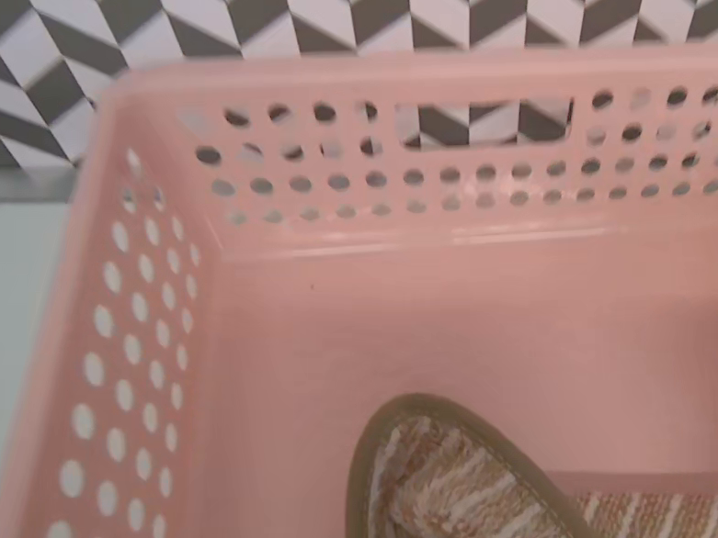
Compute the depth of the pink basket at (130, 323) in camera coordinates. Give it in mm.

Its depth is about 232 mm.

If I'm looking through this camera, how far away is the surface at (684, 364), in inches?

It's about 9.6 in away.

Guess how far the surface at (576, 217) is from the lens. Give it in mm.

283 mm.

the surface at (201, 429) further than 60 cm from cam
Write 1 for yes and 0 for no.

0

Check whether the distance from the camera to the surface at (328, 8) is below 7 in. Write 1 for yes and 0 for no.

0

